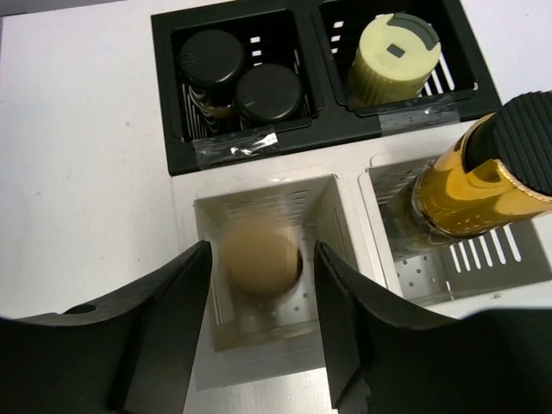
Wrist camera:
Moving straight along its axis, the tool tip reaches the level of the black cap located at x=269, y=90 after 3.6 inches.
